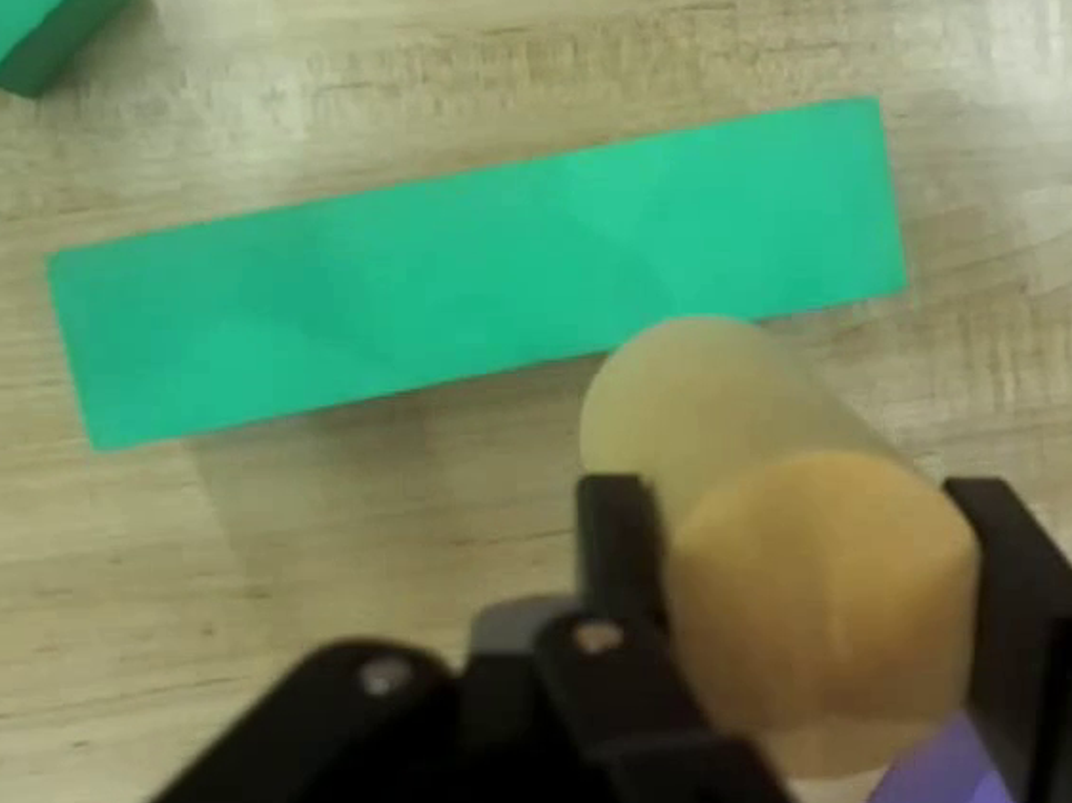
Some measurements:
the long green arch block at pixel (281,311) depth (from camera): 24.7 cm
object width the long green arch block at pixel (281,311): 3.5 cm
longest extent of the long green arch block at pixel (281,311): 15.0 cm
